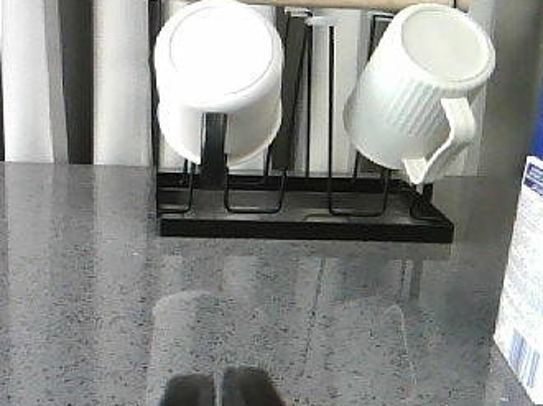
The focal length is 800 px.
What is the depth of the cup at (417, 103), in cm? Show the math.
Physical span ~ 11.8 cm
Edge pixels: (384, 165), (466, 15)
Span in the image = sqrt((466 - 384)**2 + (165 - 15)**2) = 171 px
Depth = focal length * physical span / span in the image = 800 * 11.8 / 171 = 55.2 cm
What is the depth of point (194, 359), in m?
0.418
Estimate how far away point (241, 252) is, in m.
0.565
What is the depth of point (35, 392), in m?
0.380
